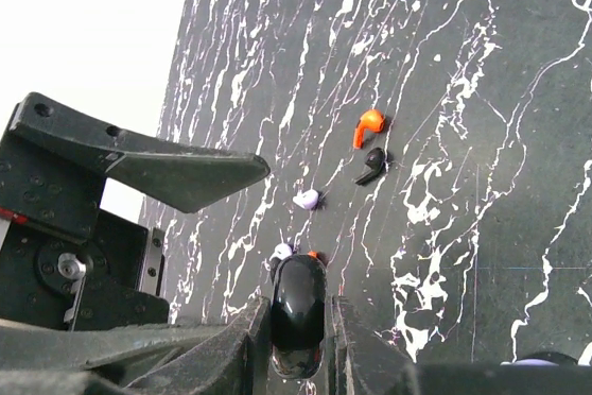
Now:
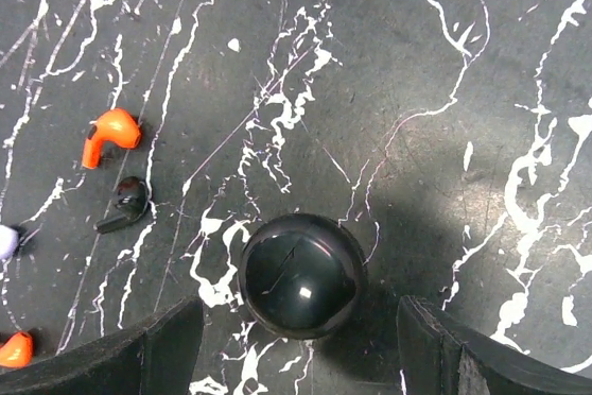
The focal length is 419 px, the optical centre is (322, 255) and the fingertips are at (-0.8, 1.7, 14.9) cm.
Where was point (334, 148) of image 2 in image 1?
[495, 101]
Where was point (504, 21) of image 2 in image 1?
out of view
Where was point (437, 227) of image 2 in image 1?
[570, 139]
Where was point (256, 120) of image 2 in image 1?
[448, 98]
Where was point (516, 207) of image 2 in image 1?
out of view
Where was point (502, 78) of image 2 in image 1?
out of view
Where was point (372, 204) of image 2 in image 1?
[521, 133]
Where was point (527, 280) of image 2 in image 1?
out of view
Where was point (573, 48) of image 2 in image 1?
out of view
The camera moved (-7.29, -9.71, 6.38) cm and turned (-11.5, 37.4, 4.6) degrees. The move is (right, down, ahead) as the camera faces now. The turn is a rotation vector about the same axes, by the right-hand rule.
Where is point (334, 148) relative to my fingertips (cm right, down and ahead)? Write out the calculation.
Match in image 1: (495, 101)
Lens distortion: small
Corrected for the turn = (495, 101) rotated by (11.5, -37.4, -4.6) degrees = (194, -1)
Shift in y = -1 - 148 = -149 px
Pixels from centre = -1 - 255 = -256 px
Depth = (focal length × move down - pixels from centre × move ahead) / shift = (419 × (-9.71) - (-256) × 6.38) / (-149) = (-4068.49 - (-1633.28)) / (-149) = -2435.21 / (-149) = 16.3 cm
Right of the camera = (x - centre x) × depth / focal length = (334 - 322) × 16.3 / 419 = 0.5 cm
Down from the camera = (y - centre y) × depth / focal length = (148 - 255) × 16.3 / 419 = -4.2 cm
From the fingertips = (right, down, depth) - fingertips = (0.5, -4.2, 16.3) - (-0.8, 1.7, 14.9) = (1.3, -5.9, 1.4) cm
Between the fingers? no
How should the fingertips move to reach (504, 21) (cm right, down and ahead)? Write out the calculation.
Match in image 1: out of view, so can't triangulate
Depth ≈ 14.6 cm
Right of the camera ≈ 6.4 cm
Down from the camera ≈ -8.3 cm
From the fingertips = (right, down, depth) - fingertips = (6.4, -8.3, 14.6) - (-0.8, 1.7, 14.9) = (7.2, -10.0, -0.3) cm
Between the fingers? no
